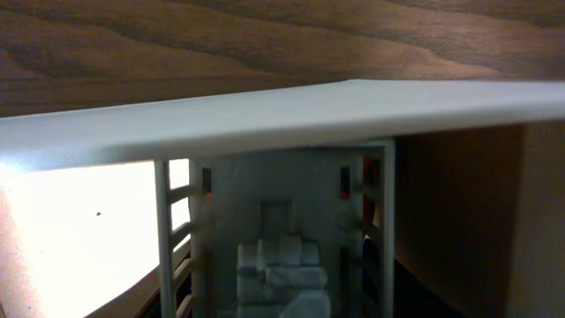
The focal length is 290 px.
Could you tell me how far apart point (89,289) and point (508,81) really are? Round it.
23 centimeters
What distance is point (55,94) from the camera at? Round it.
12 centimeters
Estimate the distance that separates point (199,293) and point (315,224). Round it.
4 centimeters
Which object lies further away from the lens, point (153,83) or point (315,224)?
point (153,83)
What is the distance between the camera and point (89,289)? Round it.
14 centimeters
